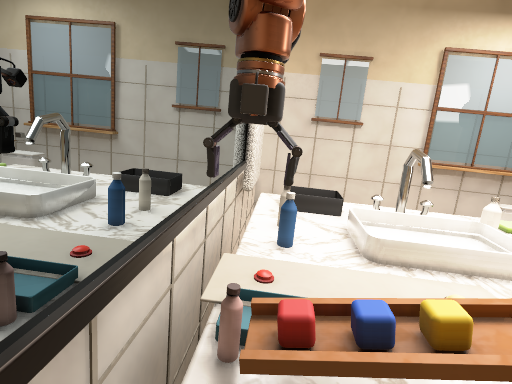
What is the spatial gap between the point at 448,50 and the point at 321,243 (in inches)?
120.52

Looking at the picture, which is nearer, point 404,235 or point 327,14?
point 404,235

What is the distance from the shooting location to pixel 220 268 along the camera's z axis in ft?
2.756

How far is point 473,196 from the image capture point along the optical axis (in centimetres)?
345.1

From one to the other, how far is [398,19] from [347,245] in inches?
118.37

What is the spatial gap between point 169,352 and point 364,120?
3058mm

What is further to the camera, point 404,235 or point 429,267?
point 404,235

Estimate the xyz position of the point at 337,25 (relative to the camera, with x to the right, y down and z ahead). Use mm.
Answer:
(826, -1687, 3248)

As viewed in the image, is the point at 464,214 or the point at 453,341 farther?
the point at 464,214

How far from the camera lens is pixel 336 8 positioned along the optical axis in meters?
3.218

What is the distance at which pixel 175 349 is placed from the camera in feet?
3.618

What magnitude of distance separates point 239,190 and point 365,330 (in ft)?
6.285

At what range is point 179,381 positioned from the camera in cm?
120.9

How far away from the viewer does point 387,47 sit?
3.243 m

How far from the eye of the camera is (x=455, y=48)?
3142mm

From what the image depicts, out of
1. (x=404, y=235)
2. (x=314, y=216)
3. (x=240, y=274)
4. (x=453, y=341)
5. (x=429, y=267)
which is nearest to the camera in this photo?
(x=453, y=341)

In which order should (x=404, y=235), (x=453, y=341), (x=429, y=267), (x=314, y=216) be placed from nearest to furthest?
(x=453, y=341)
(x=429, y=267)
(x=404, y=235)
(x=314, y=216)

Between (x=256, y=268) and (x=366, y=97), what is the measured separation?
9.843ft

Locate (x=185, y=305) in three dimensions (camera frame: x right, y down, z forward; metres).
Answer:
(-0.257, 0.414, 1.169)

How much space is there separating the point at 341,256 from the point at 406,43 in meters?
3.040

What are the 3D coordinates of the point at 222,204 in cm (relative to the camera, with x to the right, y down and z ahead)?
(-17.6, 6.6, 168.8)

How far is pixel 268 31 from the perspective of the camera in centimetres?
38.1

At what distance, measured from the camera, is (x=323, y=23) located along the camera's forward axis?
325.7 centimetres
